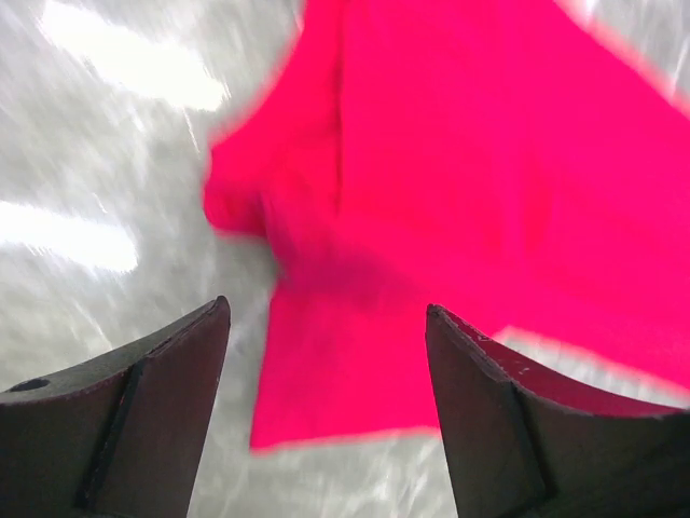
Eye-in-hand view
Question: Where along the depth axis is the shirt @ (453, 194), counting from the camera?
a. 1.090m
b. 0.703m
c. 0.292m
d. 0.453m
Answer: c

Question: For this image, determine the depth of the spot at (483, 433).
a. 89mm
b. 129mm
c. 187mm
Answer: a

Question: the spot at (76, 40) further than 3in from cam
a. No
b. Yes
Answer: b

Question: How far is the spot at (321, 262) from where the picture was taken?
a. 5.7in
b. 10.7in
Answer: b

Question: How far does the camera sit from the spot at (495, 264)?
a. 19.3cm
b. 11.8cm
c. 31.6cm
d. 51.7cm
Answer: c

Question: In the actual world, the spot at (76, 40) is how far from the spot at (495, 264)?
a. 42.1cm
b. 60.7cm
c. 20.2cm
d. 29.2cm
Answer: d

